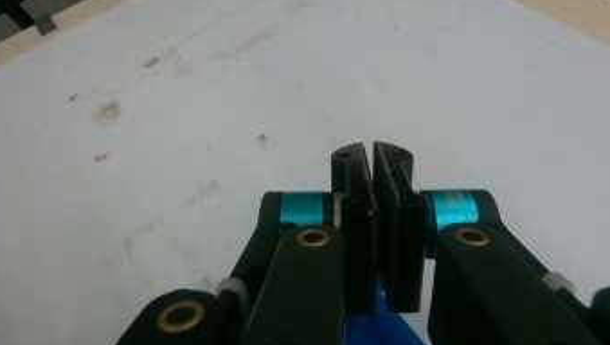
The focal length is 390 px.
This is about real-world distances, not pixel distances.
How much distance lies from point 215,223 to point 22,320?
0.14 meters

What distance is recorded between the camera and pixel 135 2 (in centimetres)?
47.1

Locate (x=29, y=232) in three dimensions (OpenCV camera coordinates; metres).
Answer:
(-0.204, 0.045, 0.301)

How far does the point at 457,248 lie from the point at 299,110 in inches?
9.85

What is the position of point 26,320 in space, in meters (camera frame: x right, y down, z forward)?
(-0.177, 0.095, 0.257)

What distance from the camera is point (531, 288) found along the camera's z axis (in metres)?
0.06

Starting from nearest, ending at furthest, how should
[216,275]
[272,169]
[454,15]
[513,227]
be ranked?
[513,227] < [216,275] < [272,169] < [454,15]

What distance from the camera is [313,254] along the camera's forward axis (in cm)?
6.9

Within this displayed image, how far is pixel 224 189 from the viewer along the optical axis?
281 mm

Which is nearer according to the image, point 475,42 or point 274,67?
point 475,42

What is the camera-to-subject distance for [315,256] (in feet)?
0.23

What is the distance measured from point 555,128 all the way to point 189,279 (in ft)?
0.83

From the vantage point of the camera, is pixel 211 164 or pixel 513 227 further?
pixel 211 164

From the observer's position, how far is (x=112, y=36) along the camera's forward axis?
1.433 feet

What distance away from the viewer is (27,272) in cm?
28.0

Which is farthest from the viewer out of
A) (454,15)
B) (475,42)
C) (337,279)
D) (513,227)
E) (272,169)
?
(454,15)

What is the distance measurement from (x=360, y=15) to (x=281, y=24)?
0.08 metres

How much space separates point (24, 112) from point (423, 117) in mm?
374

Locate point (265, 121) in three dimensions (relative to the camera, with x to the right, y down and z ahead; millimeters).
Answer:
(-30, -40, 311)

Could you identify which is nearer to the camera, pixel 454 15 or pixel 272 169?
pixel 272 169

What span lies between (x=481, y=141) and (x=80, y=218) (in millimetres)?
292

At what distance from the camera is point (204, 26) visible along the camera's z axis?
16.11 inches

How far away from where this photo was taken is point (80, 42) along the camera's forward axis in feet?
1.46
